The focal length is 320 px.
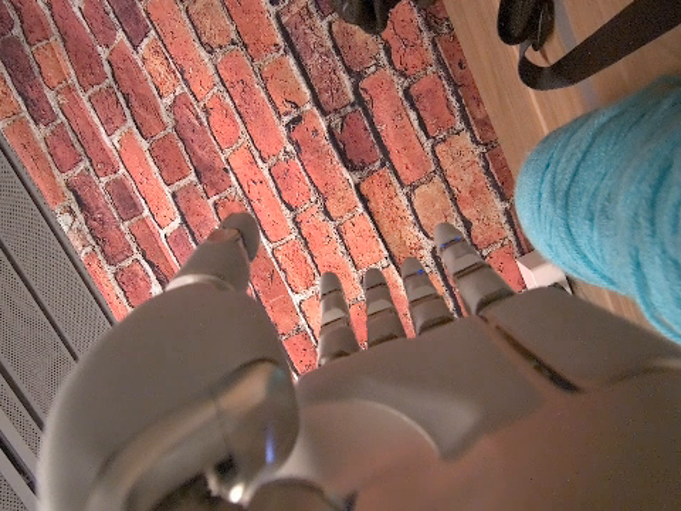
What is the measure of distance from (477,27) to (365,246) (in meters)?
0.335

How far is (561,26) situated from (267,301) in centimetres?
56.4

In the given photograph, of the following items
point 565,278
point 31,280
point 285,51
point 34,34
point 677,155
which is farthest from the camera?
point 31,280

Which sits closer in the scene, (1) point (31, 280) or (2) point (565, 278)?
(2) point (565, 278)

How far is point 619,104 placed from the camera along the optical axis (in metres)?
0.168

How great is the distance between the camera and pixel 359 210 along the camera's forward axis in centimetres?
57.0

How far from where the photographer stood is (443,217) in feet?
1.822

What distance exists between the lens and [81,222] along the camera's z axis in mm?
668

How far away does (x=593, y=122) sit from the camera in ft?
0.571

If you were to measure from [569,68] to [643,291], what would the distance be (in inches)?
9.05

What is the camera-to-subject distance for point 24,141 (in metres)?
0.669

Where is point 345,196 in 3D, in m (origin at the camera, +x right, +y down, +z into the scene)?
(0.009, -0.097, 0.570)

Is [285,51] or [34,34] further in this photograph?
[34,34]

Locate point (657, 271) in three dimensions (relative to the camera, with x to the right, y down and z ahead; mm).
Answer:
(120, 6, 120)

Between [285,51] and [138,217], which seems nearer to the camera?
[285,51]

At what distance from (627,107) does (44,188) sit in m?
0.926

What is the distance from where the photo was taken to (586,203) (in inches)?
6.62

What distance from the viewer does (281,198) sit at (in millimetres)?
599

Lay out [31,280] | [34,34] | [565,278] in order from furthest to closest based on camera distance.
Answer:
[31,280], [34,34], [565,278]

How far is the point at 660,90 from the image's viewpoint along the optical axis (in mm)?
159

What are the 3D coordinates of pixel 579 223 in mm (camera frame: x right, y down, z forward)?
(133, -16, 175)

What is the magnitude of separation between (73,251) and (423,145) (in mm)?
1535

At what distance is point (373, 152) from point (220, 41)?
328 mm
